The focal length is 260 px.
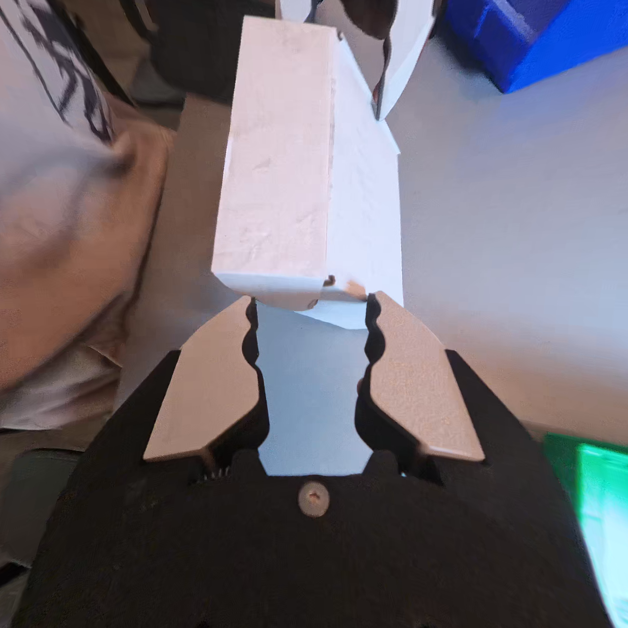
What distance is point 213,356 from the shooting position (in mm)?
88

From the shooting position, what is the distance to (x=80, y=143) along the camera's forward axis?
0.215 metres

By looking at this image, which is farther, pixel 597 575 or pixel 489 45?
pixel 489 45

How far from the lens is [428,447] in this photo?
6.2cm

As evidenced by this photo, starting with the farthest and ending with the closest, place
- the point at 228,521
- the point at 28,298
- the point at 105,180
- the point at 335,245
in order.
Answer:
the point at 105,180 → the point at 28,298 → the point at 335,245 → the point at 228,521

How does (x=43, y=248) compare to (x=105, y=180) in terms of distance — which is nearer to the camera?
(x=43, y=248)

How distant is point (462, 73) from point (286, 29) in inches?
9.72

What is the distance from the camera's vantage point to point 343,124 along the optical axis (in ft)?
0.480

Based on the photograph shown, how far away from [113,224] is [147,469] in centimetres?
26.2

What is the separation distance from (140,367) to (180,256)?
0.106 meters

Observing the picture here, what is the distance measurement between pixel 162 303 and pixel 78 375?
0.366ft

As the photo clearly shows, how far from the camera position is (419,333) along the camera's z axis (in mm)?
99

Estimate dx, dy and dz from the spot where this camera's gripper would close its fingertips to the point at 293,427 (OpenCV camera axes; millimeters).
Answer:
(-16, 100, 69)

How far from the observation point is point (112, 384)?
0.955ft

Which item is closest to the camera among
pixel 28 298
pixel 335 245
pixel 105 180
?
pixel 335 245

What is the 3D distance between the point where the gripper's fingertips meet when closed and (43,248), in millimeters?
217

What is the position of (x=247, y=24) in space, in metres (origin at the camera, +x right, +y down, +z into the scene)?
(-0.036, -0.158, 0.144)

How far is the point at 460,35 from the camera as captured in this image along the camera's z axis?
291 mm

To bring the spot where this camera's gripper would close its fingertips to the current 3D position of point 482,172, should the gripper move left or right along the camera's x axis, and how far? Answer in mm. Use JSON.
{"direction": "right", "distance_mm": 165}

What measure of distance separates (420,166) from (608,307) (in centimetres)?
20.4

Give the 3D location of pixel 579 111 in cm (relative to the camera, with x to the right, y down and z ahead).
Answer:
(26.9, -20.6, 26.7)

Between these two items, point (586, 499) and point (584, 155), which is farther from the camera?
point (584, 155)

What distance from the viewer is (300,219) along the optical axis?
0.120 meters

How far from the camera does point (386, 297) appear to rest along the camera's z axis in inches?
4.81

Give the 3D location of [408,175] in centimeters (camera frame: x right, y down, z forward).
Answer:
(9.3, -13.6, 26.0)

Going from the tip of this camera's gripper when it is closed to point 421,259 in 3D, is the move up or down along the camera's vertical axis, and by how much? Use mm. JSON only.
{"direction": "up", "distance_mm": 41}

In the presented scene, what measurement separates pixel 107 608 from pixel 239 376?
0.049 m
